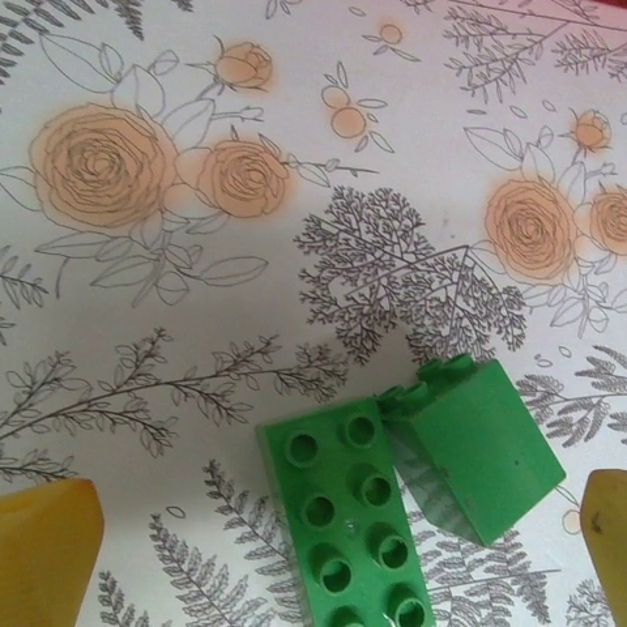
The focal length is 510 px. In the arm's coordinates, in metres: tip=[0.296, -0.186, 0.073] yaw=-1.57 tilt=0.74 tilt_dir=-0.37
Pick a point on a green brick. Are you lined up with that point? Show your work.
Green brick: at (328, 460)
Going straight down, the gripper lands at: (295, 483)
Error right in the image ≈ 0.009 m
Error up in the image ≈ 0.005 m
Image right, in the arm's axes = (cos(yaw), sin(yaw)) = (cos(-1.57), sin(-1.57)) = (0.001, -1.000)
Image up, in the arm's axes = (-sin(yaw), cos(yaw)) = (1.000, 0.001)
Move = error right * image right + error up * image up = 0.009 * (0.001, -1.000) + 0.005 * (1.000, 0.001) = (0.005, -0.009) m
Target = tip + move = (0.296, -0.186) + (0.005, -0.009) = (0.301, -0.195) m
Distance to move = sqrt(0.005^2 + (-0.009)^2) = 0.010 m
Lined up (within 0.02 m)? 0.010 < 0.02, so yes
